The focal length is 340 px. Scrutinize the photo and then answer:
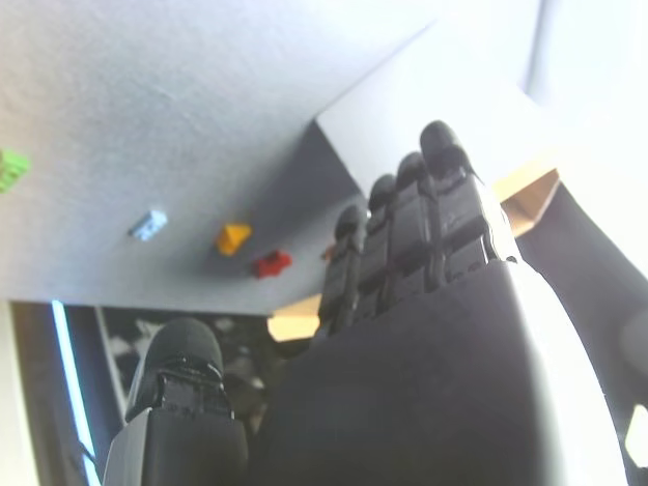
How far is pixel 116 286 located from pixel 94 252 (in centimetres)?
7.8

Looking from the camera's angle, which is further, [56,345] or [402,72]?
[56,345]

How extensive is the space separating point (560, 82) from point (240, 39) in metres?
0.387

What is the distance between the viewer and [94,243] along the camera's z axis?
346 mm

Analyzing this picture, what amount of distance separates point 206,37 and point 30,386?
56.4 cm

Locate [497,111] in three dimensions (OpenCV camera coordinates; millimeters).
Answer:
(134, -102, 261)

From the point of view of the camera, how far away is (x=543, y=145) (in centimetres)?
24.0

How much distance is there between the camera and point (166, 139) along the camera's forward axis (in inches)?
11.22

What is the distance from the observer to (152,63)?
0.235 meters

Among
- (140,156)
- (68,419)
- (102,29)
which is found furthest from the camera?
(68,419)

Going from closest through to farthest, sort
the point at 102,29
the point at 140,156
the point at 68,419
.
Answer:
the point at 102,29 → the point at 140,156 → the point at 68,419

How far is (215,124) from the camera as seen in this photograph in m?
0.294

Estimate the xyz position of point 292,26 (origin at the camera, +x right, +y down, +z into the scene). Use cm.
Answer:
(-2.2, -15.6, 25.6)

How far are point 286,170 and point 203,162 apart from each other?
0.296 feet

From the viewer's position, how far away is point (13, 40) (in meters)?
0.192

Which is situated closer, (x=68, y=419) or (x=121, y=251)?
(x=121, y=251)

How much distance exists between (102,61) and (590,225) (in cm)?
60.9

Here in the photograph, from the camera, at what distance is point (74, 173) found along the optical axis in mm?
274

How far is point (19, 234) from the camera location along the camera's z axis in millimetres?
297

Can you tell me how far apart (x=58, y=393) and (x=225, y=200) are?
0.437 meters

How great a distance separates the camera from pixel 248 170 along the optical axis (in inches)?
13.98

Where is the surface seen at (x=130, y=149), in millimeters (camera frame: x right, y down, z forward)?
(-150, -72, 279)

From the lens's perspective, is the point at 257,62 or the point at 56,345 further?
the point at 56,345
